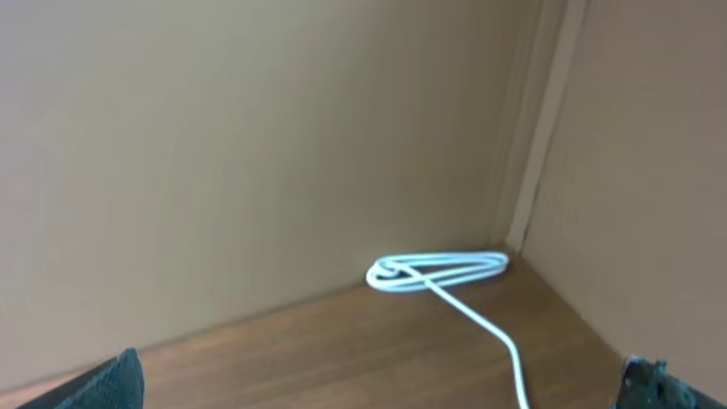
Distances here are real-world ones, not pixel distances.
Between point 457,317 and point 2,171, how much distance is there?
52.0cm

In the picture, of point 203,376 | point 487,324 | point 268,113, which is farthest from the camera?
point 487,324

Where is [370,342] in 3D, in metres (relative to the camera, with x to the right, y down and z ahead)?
(0.009, 0.173, 0.619)

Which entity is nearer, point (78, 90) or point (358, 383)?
point (78, 90)

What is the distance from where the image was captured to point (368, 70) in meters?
0.521

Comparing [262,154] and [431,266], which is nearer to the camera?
[262,154]

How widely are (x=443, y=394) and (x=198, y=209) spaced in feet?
1.122

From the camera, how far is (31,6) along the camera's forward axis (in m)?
0.375

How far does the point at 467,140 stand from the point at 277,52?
0.921 ft

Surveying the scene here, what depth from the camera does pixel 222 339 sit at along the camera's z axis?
0.620 m

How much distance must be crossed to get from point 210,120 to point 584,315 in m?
0.522

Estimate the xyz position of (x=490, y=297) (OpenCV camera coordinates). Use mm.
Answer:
(177, 129, 681)

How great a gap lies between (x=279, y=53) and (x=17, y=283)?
0.344 m

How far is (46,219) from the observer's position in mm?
471

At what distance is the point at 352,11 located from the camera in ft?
1.566

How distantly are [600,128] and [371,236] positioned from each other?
311 millimetres

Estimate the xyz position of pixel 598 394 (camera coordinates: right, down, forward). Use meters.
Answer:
(0.273, 0.221, 0.560)

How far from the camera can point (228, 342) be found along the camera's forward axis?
61.8 centimetres

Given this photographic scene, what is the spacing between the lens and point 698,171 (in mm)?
455

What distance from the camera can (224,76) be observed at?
0.463m

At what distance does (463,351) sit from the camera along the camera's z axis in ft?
1.996

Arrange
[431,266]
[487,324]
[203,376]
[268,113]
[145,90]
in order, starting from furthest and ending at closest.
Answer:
[431,266], [487,324], [203,376], [268,113], [145,90]

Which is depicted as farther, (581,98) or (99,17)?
(581,98)
